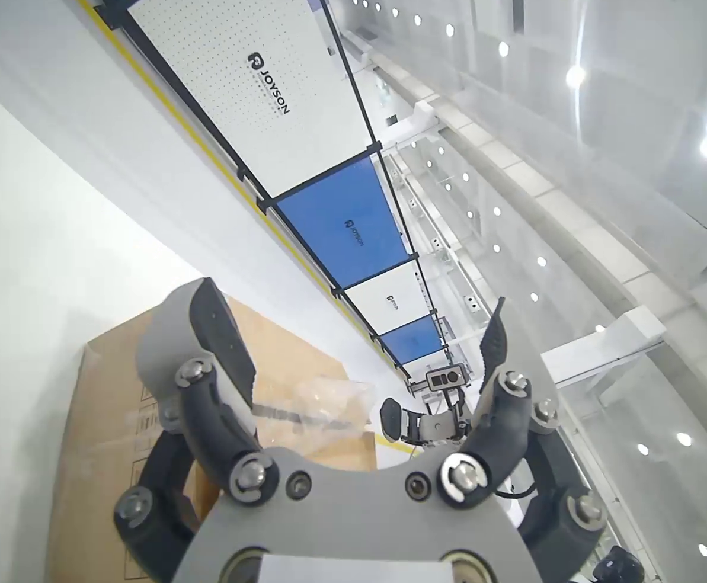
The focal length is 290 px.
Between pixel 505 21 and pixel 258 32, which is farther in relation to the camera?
pixel 505 21

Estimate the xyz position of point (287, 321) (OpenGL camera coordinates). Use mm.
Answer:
(-500, -229, -2184)

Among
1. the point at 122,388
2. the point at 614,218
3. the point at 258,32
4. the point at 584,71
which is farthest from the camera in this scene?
the point at 614,218

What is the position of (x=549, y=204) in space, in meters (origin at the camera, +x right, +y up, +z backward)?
(4.359, 1.953, -6.077)

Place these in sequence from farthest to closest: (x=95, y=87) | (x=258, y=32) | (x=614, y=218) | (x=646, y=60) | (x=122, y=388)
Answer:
(x=614, y=218) > (x=646, y=60) > (x=258, y=32) > (x=95, y=87) > (x=122, y=388)

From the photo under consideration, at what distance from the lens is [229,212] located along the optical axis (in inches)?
78.12

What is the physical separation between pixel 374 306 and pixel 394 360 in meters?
2.08

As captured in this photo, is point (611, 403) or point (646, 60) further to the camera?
point (611, 403)

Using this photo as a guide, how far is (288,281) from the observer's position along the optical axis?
249.6 cm

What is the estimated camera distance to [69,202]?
32.7cm

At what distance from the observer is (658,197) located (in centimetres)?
432.3

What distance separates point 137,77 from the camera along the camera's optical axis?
1532 millimetres

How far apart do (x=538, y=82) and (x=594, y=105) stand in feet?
4.45

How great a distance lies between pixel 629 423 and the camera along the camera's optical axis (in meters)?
5.50

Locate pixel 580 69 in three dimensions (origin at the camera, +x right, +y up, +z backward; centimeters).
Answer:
(405.1, 398.1, -452.1)

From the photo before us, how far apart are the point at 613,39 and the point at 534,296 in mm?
5589

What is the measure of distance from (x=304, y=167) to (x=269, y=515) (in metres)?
2.59

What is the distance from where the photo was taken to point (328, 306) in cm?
328.3

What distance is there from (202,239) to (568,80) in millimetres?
6919

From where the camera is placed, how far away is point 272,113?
2013 millimetres

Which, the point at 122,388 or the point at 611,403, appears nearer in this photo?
the point at 122,388

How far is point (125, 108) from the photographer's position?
4.490 feet

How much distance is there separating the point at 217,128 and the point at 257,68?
0.51 metres
